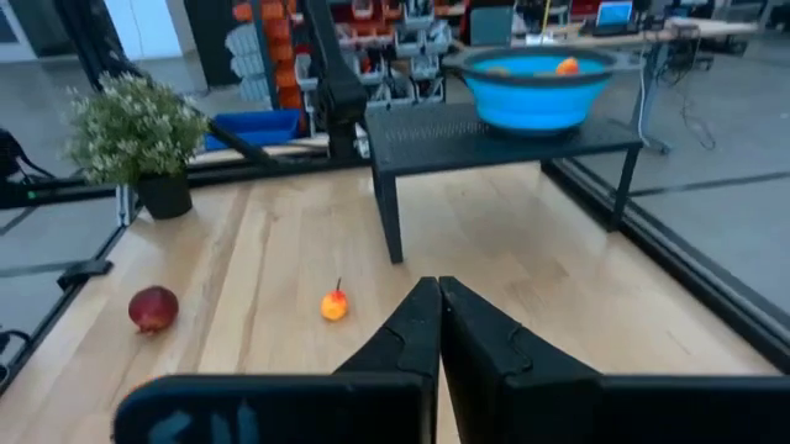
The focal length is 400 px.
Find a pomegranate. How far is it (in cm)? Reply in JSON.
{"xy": [154, 301], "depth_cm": 42.6}
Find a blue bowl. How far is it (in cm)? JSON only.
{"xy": [533, 100], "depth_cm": 45.7}
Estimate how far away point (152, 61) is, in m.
4.80
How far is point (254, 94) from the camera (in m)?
2.75
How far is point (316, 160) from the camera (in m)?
0.76
